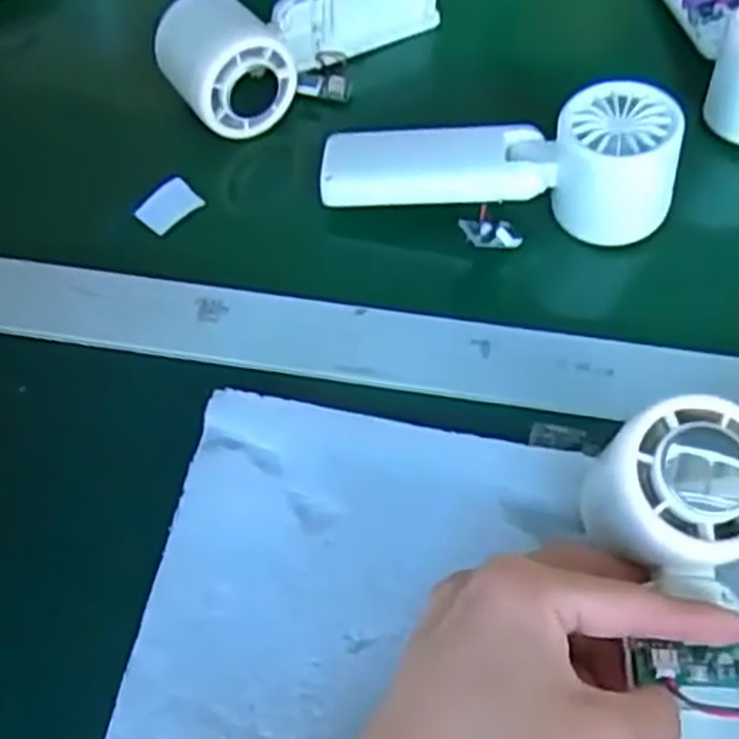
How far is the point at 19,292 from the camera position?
0.40 m

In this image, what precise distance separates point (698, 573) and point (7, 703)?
36.2 centimetres

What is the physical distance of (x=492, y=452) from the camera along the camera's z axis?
1.137 ft

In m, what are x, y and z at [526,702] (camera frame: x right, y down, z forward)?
(0.042, 0.089, 0.226)

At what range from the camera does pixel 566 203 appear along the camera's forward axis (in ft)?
1.36

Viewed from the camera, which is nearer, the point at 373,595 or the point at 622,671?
the point at 622,671

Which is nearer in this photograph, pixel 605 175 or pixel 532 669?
pixel 532 669

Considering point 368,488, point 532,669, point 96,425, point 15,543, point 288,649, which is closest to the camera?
point 532,669

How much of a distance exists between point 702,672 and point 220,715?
0.522 ft

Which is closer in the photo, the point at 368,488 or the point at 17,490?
the point at 368,488

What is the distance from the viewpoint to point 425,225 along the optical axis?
1.432 feet

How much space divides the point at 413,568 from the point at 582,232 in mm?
196

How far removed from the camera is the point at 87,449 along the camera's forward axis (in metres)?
0.50

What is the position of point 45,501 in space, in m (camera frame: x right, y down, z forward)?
(-0.180, 0.073, 0.479)

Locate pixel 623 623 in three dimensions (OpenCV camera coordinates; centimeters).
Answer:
(7.7, 7.7, 25.6)

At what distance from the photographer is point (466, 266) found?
0.44 meters

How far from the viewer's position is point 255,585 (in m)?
0.31

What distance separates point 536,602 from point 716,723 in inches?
3.33

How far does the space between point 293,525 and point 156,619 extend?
0.06 m

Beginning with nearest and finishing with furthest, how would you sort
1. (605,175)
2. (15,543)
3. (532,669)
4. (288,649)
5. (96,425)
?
(532,669) → (288,649) → (605,175) → (15,543) → (96,425)

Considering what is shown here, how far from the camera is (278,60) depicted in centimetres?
44.3

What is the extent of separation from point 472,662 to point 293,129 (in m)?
0.34

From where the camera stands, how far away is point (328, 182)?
419 millimetres
